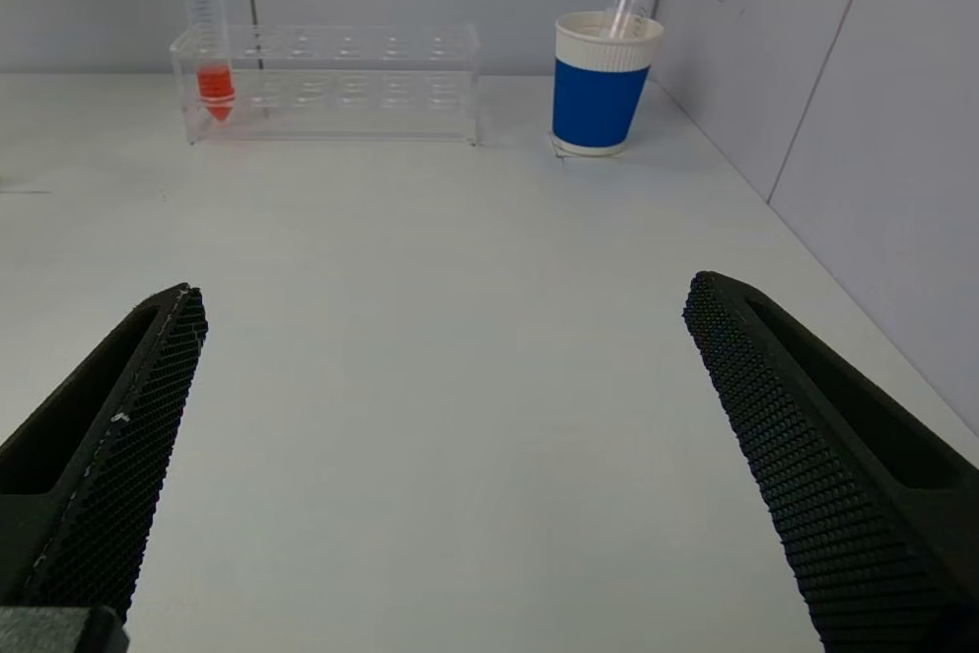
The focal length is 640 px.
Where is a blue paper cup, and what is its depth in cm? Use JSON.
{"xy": [603, 63], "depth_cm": 45.1}
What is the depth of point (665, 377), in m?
0.31
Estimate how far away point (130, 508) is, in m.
0.09
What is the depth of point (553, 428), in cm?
28.6
